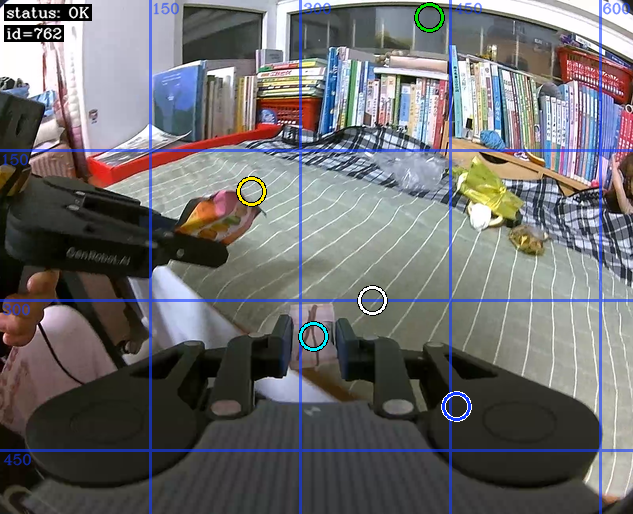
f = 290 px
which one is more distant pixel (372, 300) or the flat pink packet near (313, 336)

pixel (372, 300)

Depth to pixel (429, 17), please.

~0.687 metres

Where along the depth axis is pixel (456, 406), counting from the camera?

~0.053 metres

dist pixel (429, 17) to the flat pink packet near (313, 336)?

~1.066 metres

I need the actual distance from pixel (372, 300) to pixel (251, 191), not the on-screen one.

~0.292 metres

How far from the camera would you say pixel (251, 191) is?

~0.465 metres

